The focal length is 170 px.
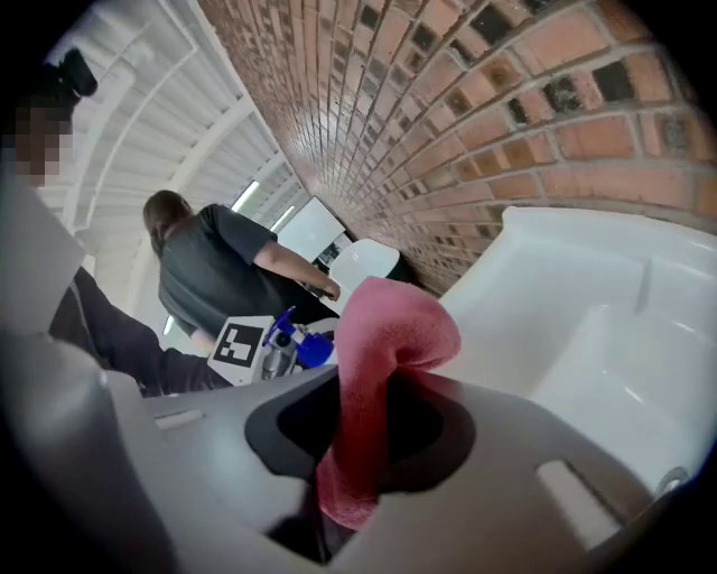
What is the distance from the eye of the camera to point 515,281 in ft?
0.77

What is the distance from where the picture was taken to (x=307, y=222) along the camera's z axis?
10.055ft

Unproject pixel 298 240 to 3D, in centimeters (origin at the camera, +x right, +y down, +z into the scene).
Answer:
(-126.2, -80.9, 317.6)

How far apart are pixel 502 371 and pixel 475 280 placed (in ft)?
0.55

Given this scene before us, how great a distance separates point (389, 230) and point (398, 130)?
832mm

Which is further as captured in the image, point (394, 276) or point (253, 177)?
point (253, 177)

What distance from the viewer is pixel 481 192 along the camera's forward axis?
1.057 ft

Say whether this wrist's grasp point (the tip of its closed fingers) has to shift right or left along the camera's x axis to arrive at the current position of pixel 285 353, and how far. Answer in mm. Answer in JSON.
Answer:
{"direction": "left", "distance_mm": 79}

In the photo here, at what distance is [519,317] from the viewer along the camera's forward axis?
20.1cm

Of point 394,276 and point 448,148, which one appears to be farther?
point 394,276

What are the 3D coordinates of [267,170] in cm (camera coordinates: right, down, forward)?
(-188.5, -218.4, 274.3)

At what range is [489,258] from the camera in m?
0.29

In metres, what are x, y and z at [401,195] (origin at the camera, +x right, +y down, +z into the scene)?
(0.164, -0.360, 0.658)

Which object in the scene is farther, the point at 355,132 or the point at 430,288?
the point at 430,288

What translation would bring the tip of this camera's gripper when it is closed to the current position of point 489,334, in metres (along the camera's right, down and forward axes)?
(0.207, 0.031, 0.119)

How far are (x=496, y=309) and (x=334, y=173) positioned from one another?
4.290 ft

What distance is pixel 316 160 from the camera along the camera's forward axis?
1216mm

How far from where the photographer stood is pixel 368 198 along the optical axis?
1022 mm

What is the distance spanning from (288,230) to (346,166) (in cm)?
264.0

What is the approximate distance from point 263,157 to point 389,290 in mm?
3768

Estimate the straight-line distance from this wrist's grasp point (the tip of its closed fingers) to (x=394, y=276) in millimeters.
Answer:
1253

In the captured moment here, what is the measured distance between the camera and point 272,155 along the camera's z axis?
2603 millimetres

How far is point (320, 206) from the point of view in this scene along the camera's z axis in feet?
9.77

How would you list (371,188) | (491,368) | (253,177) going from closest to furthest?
1. (491,368)
2. (371,188)
3. (253,177)

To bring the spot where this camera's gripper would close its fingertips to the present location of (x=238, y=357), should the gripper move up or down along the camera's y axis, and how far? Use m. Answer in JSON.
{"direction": "down", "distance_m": 0.026}

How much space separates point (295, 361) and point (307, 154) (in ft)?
5.50

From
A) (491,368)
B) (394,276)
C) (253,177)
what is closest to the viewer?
(491,368)
